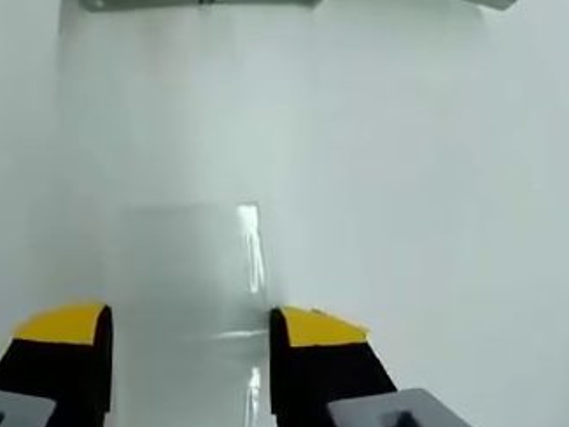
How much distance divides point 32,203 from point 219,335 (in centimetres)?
8.5

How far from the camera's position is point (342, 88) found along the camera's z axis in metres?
0.152

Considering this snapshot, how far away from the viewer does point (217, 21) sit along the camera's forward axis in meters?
0.142

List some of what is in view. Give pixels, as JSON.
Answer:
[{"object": "clear divider", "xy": [184, 280]}]

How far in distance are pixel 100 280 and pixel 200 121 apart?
70 millimetres

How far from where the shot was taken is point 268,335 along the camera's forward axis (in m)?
0.132

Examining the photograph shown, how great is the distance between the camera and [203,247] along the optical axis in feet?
0.425

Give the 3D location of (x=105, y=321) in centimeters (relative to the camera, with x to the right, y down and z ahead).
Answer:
(-4.8, 3.3, 9.4)

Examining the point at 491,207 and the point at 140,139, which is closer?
the point at 140,139

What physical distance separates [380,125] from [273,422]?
12.7 centimetres

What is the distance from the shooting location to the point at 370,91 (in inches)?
6.11

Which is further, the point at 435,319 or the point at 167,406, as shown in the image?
the point at 435,319

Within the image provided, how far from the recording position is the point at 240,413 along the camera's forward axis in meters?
0.126

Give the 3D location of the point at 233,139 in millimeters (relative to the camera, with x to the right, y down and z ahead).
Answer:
(-19, -28, 137)

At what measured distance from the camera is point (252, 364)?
0.424ft

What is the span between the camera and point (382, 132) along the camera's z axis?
0.154 m

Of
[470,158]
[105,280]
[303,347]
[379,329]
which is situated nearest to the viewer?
[303,347]

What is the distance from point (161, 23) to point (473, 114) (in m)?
0.158
